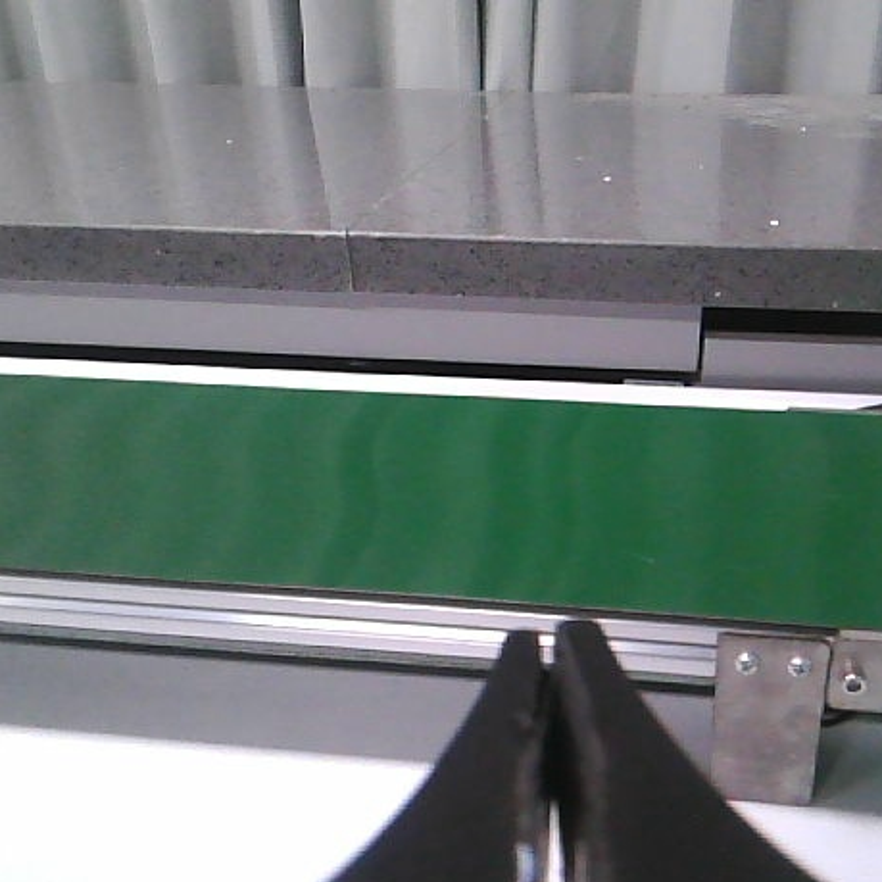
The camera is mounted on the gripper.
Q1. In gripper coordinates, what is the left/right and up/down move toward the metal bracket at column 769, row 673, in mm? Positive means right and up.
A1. [66, -101]

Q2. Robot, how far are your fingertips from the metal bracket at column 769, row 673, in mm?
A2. 196

